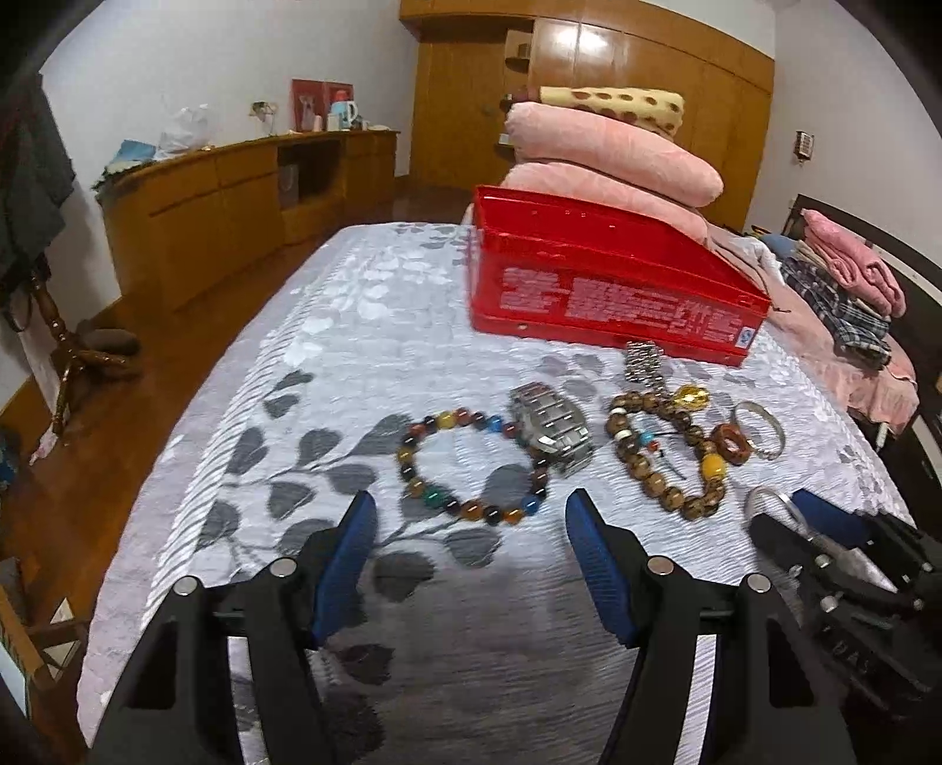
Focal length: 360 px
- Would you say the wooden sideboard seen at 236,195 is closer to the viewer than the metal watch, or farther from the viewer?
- Farther
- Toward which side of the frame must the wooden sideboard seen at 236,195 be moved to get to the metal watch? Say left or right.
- Right
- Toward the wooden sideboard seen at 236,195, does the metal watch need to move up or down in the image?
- Up
